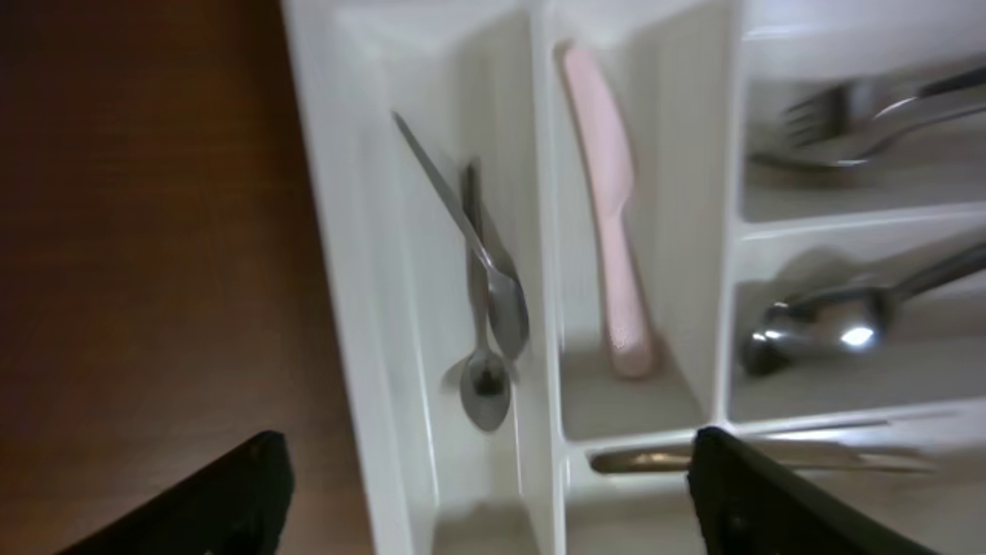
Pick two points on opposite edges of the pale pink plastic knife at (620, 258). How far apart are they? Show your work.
Real span ≈ 17.4 cm
Opposite edges: (585, 49), (640, 377)
Span in the image = √((640 - 585)² + (377 - 49)²) = 333 px
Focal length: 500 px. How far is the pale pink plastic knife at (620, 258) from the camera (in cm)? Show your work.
Depth = focal length · real span / span in the image = 500 · 17.4 / 333 = 26.1 cm
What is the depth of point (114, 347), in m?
0.265
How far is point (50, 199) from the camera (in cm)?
24.3
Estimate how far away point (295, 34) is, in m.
0.189
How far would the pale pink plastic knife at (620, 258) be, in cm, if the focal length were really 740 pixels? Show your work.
Depth = focal length · real span / span in the image = 740 · 17.4 / 333 = 38.7 cm
